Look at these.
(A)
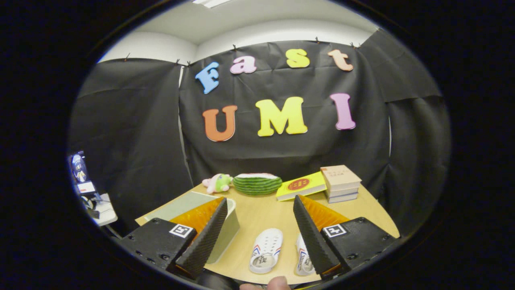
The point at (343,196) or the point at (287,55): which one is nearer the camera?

The point at (343,196).

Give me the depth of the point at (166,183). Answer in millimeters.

~960 mm.

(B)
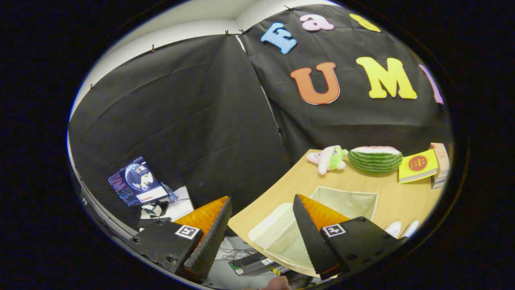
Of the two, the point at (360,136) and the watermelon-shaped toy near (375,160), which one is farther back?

The point at (360,136).

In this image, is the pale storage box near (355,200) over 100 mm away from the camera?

Yep.

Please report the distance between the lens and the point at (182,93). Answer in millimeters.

~775 mm.

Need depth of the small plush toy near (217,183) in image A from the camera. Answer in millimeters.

~794 mm.

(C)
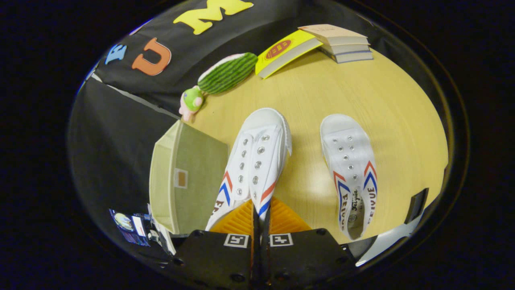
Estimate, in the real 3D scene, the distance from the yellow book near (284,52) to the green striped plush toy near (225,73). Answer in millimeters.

~238 mm.

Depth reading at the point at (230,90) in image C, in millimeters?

~508 mm.

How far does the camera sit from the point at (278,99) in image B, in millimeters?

~1026 mm.

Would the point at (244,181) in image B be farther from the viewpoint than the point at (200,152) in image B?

Yep.

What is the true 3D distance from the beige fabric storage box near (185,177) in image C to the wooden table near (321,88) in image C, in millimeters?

~400 mm.

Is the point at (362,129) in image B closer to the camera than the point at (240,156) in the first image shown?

Yep.

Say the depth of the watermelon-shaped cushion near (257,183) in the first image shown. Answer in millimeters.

~715 mm.

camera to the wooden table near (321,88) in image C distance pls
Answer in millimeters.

~288 mm.

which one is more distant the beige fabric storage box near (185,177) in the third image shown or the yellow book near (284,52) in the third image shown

The yellow book.

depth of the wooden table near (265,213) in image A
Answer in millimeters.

~559 mm.

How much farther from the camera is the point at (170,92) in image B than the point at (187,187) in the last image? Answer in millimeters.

512 mm.

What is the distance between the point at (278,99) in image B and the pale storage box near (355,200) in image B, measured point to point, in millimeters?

~994 mm.

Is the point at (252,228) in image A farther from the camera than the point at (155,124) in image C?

Nope.

